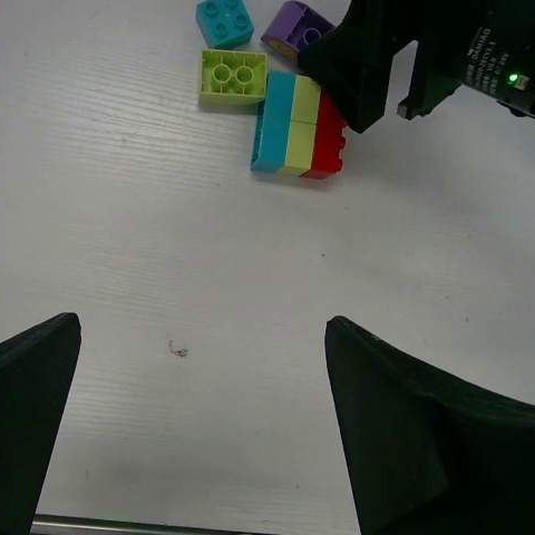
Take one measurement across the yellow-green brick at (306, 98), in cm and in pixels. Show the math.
Physical size ≈ 3.0 cm
Opposite edges: (303, 122), (309, 78)
Size in the image = √((309 − 303)² + (122 − 78)²) = 44 px
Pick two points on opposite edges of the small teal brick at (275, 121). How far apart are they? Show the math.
Physical size ≈ 2.2 cm
Opposite edges: (258, 119), (290, 124)
Size in the image = √((290 − 258)² + (124 − 119)²) = 32 px
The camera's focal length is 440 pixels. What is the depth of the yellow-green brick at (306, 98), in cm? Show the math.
Depth = focal length × physical size ÷ size in the image = 440 × 3.0 ÷ 44 = 30.0 cm
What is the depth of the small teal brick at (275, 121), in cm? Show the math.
Depth = focal length × physical size ÷ size in the image = 440 × 2.2 ÷ 32 = 30.3 cm
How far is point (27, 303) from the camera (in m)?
0.319
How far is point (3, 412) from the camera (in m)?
0.098
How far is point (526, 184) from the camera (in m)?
0.351
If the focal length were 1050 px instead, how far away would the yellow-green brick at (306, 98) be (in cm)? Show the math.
Depth = focal length × physical size ÷ size in the image = 1050 × 3.0 ÷ 44 = 71.6 cm
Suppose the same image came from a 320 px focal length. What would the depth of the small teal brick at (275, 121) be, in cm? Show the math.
Depth = focal length × physical size ÷ size in the image = 320 × 2.2 ÷ 32 = 22.0 cm
